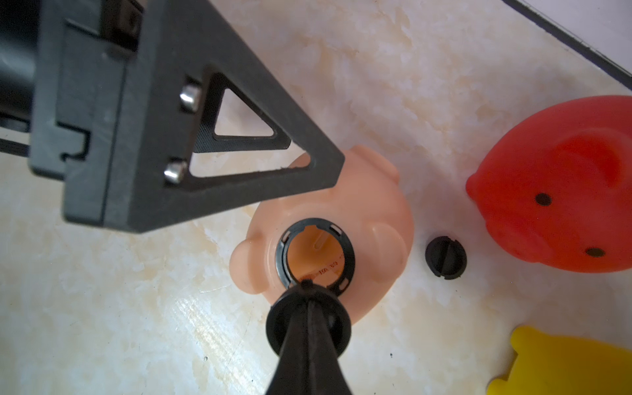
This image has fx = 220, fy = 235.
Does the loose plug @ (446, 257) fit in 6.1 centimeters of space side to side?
yes
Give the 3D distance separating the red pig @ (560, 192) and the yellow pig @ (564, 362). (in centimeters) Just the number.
11.0
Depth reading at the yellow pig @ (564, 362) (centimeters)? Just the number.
14.9
